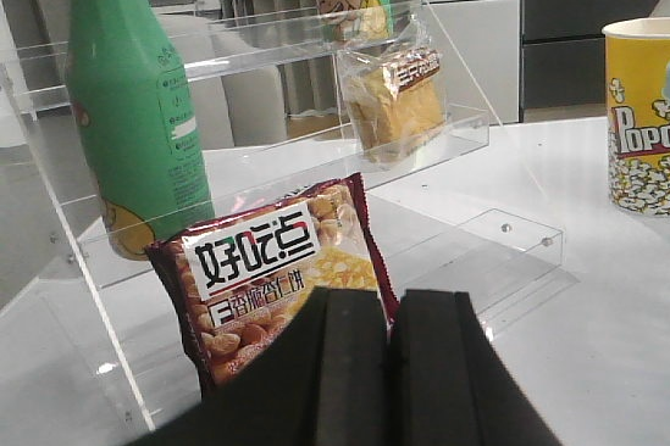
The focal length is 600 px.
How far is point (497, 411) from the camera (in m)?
0.081
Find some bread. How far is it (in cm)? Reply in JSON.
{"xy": [393, 102], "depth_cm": 46.4}
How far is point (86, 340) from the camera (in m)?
0.474
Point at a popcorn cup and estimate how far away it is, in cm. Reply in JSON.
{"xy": [665, 115], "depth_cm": 54.3}
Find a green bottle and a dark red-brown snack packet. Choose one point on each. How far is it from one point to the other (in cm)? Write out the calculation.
Green bottle: at (128, 102), depth: about 33.3 cm
Dark red-brown snack packet: at (275, 285), depth: about 35.7 cm
Gap across the image: about 12.9 cm
Depth gap = 35.7 - 33.3 = 2.4 cm
Distance = sqrt(gap across the image^2 + depth gap^2) = sqrt(12.9^2 + 2.4^2) = 13.1 cm
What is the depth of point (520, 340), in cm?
42.6
